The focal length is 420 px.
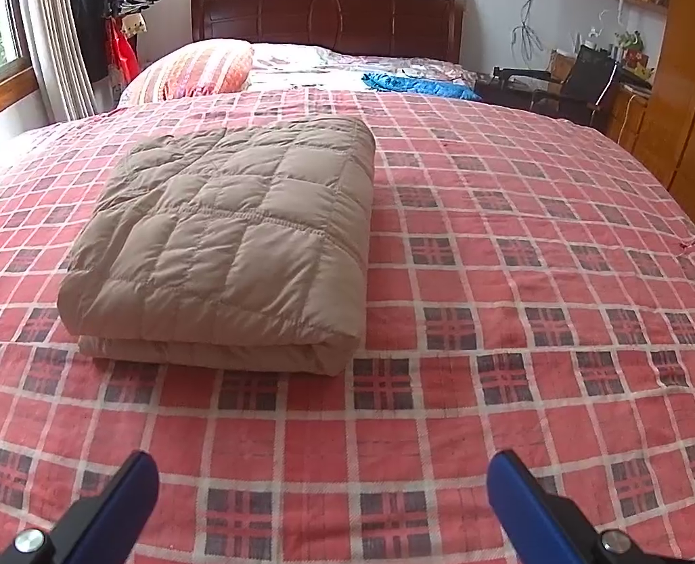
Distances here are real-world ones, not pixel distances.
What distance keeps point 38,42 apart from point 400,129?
2004 mm

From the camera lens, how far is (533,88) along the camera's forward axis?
2239mm

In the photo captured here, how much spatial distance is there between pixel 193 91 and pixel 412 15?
1666mm

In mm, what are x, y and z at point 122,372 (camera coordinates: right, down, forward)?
(-150, 57, 243)

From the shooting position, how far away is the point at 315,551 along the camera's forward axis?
16.8 centimetres

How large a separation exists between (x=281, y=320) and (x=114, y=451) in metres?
0.130

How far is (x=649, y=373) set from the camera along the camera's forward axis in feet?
0.823

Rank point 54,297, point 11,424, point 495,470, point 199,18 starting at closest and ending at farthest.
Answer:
point 495,470 < point 11,424 < point 54,297 < point 199,18

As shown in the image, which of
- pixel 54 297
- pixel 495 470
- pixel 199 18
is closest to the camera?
pixel 495 470

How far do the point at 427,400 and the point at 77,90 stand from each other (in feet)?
7.632

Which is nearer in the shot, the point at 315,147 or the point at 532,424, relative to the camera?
the point at 532,424

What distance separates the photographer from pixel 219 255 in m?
0.219

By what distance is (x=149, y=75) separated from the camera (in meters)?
1.411

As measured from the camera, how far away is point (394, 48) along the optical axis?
2396 mm

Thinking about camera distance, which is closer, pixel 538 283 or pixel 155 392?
pixel 155 392

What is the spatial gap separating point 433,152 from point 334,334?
0.390 meters

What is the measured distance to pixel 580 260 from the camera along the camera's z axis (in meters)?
0.354

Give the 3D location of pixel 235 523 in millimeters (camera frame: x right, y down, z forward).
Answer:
(-56, 120, 178)

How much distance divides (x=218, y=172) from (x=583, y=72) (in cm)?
237.5

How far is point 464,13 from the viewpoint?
7.436 ft

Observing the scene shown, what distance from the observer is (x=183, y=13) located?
2.249 metres

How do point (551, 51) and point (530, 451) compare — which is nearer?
point (530, 451)

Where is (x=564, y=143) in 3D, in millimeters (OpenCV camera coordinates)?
(379, -255, 630)
